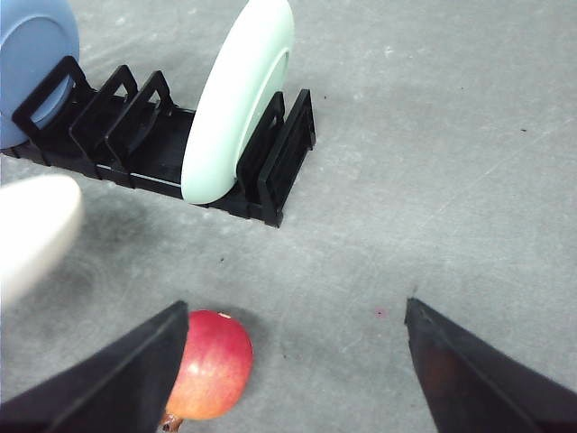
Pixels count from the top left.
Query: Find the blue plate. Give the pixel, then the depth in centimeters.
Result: <32, 63>, 41.6 cm
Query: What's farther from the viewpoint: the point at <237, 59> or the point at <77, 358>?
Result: point at <77, 358>
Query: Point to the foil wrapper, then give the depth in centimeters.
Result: not visible
